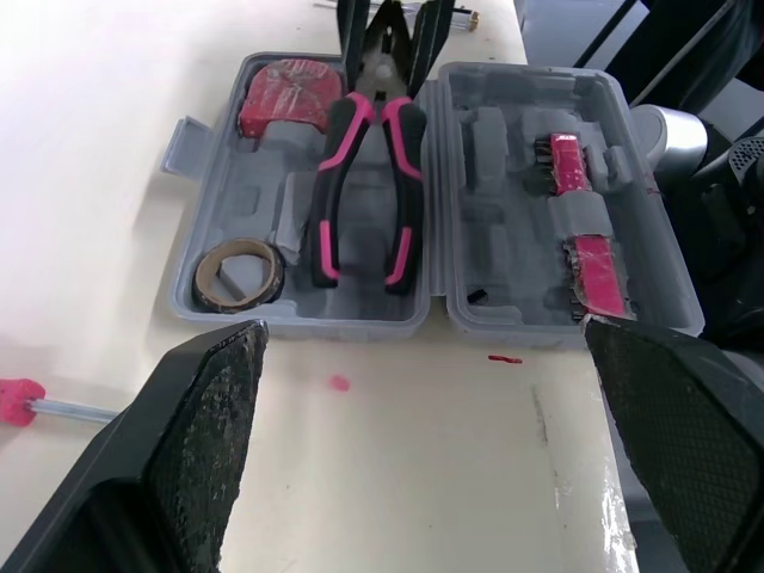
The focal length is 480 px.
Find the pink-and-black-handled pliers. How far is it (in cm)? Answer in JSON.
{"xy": [337, 180], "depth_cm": 22.5}
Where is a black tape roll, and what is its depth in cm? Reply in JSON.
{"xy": [208, 277], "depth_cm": 22.7}
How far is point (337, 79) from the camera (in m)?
0.294
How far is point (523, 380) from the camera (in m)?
0.218
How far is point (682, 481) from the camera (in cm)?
7.1
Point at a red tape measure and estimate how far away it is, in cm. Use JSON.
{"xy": [287, 98], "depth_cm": 28.3}
